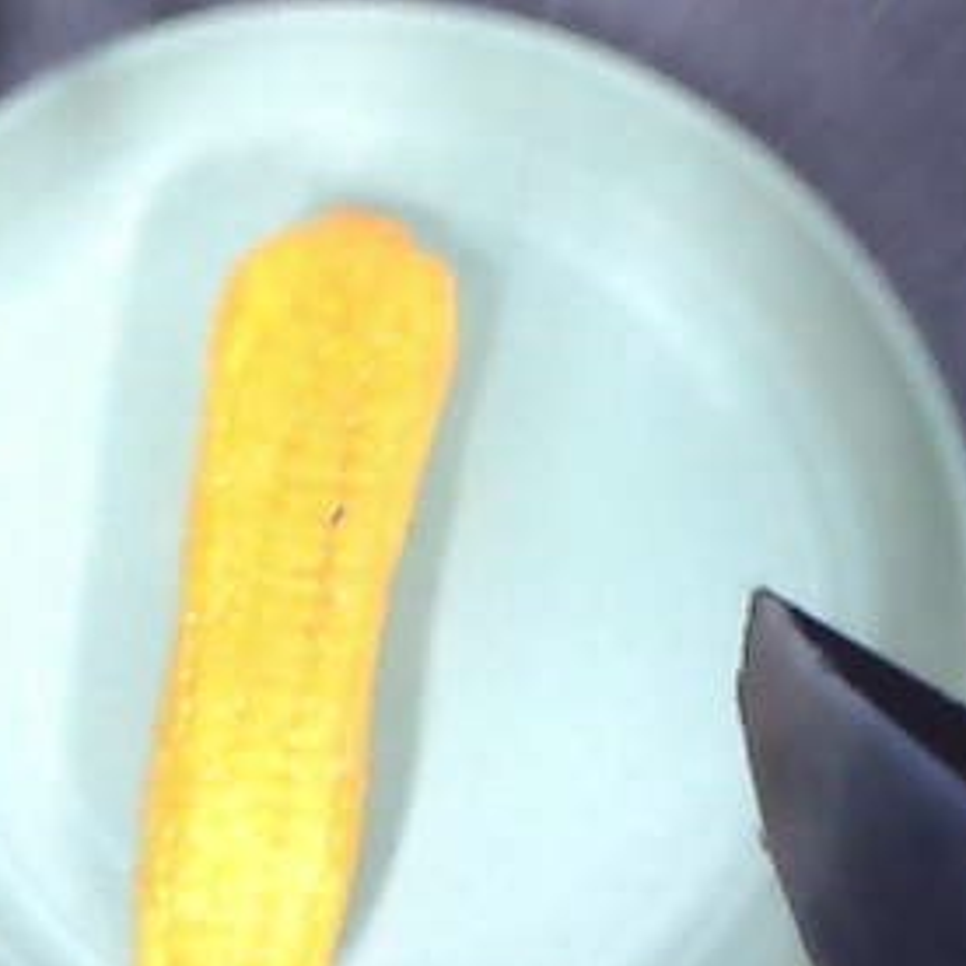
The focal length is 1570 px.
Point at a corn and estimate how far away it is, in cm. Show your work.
Pixel: (299, 624)
Endpoints: (173, 634), (376, 674)
Span in pixels = √((376 - 173)² + (674 - 634)²) = 207 px
Actual span ≈ 3.2 cm
Depth = focal length × actual span / span in pixels = 1570 × 3.2 / 207 = 24.3 cm
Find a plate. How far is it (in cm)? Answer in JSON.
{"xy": [715, 442], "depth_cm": 27.6}
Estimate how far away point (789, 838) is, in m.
0.121
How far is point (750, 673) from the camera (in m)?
0.131
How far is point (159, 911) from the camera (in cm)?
23.5
